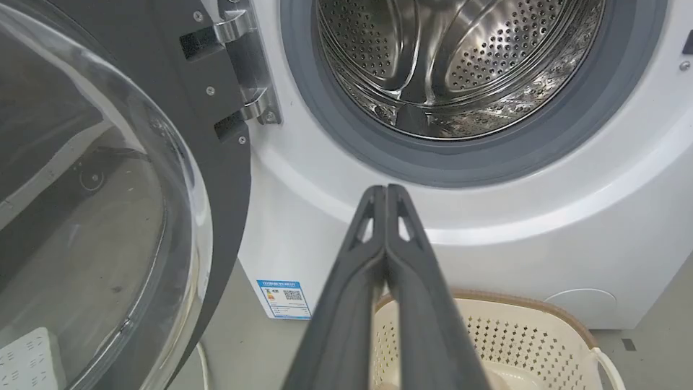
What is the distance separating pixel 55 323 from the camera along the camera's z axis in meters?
0.28

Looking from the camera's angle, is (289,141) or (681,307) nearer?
(289,141)

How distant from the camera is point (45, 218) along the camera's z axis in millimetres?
251

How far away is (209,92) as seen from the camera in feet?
0.99

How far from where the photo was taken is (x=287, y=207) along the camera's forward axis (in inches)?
17.85

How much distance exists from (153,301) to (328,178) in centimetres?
21.5

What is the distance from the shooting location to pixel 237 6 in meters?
0.32

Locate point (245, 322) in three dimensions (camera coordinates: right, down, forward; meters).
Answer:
(-0.184, 0.232, 0.684)

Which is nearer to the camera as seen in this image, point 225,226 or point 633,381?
point 225,226

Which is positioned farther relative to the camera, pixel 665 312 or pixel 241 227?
pixel 665 312

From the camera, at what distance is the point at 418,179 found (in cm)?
41.3

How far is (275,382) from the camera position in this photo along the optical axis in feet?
1.96

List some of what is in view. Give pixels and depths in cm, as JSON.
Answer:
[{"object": "basket", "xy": [529, 348], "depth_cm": 49.8}, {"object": "open door", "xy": [60, 196], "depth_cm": 25.0}]

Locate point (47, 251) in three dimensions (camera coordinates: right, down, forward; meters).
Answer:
(-0.204, 0.038, 0.260)

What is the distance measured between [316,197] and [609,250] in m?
0.37

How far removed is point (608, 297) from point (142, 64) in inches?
23.92

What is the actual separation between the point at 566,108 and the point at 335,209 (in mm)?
294

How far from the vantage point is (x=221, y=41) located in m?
0.31
